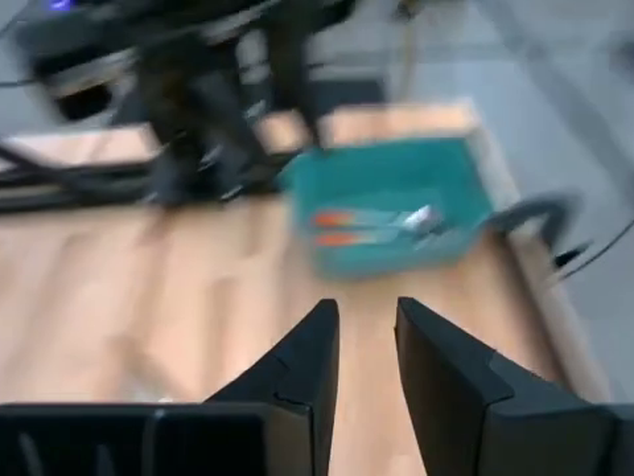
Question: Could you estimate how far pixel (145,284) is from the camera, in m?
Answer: Looks like 0.487 meters.

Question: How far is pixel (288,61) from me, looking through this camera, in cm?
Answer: I'd say 21.4 centimeters.

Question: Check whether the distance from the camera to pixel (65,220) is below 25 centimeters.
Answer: Nope

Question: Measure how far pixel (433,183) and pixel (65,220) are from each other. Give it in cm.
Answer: I get 48.0 centimeters.

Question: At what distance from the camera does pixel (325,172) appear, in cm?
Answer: It's roughly 51.2 centimeters from the lens.

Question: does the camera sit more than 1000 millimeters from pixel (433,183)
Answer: Nope

